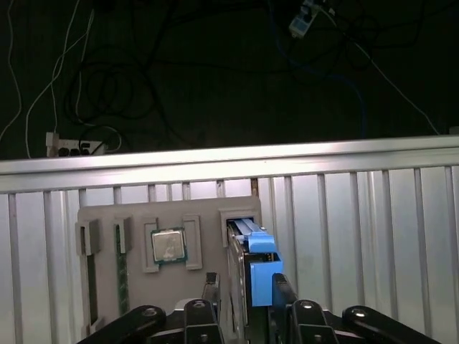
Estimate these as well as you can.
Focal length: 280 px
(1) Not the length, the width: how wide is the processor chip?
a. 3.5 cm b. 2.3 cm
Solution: a.
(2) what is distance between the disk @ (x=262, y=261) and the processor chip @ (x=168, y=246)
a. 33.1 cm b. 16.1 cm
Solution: b.
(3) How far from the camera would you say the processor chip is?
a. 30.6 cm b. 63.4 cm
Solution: a.
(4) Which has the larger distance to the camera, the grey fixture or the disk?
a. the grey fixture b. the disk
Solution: a.
